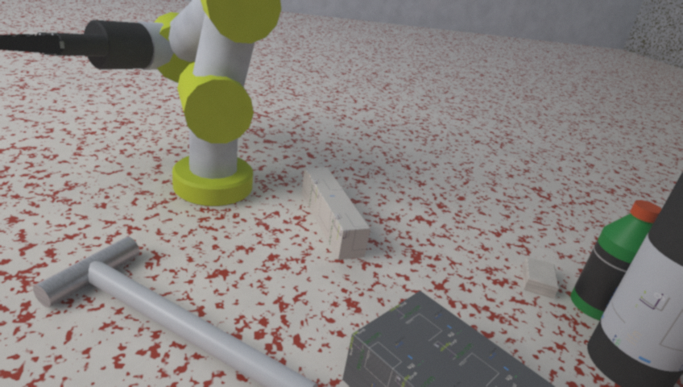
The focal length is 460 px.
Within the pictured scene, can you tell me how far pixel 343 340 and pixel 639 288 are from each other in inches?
11.94

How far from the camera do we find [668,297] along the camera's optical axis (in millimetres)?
439

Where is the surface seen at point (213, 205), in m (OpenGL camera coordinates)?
(-0.188, -0.018, -0.684)

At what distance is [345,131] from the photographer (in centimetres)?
102.6

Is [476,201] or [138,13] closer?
[476,201]

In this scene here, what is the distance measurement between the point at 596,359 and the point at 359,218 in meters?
0.317

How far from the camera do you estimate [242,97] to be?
0.627 m

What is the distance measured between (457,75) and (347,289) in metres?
1.291

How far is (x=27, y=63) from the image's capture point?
1.123 m

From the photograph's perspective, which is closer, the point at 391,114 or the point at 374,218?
the point at 374,218

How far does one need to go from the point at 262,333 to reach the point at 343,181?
37.9 cm

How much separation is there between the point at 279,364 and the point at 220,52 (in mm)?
398

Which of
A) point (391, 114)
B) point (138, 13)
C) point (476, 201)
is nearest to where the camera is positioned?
point (476, 201)

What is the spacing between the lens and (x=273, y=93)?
1.192 meters

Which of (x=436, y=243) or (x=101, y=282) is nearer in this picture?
(x=101, y=282)

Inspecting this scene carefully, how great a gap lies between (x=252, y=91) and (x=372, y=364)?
2.980 ft

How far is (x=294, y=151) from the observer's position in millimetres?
899

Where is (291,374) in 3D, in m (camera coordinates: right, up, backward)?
(-0.045, -0.163, -0.417)

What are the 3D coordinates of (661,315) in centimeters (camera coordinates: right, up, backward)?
(30.9, -11.8, -44.7)

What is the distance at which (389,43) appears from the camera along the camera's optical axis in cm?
200.9

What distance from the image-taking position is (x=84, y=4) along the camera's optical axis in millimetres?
1822

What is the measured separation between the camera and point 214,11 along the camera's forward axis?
0.561m

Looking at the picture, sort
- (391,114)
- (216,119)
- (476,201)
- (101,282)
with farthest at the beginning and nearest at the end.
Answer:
(391,114) → (476,201) → (216,119) → (101,282)
